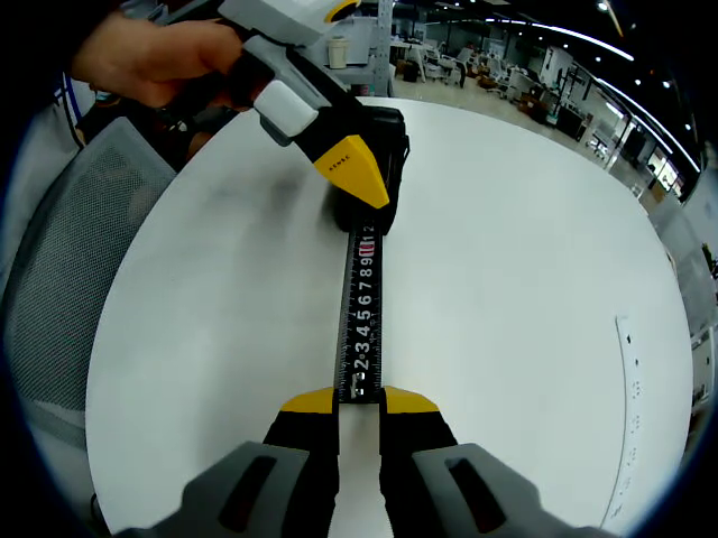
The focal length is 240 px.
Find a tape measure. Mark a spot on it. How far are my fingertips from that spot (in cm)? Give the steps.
Where the fingertips would meet: pixel (370, 385), depth: about 12.5 cm
Tape measure: pixel (357, 378), depth: about 11.2 cm
Forward = object depth - fingertip depth = 11.2 - 12.5 = -1.3 cm
Right of the fingertips: about -0.7 cm
Down from the fingertips: about -1.1 cm
Straight-line distance = sqrt(forward^2 + right^2 + down^2) = sqrt((-1.3)^2 + (-0.7)^2 + (-1.1)^2) = 1.8 cm
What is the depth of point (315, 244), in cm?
17.9
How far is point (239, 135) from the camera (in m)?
0.293
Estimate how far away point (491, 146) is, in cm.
28.3
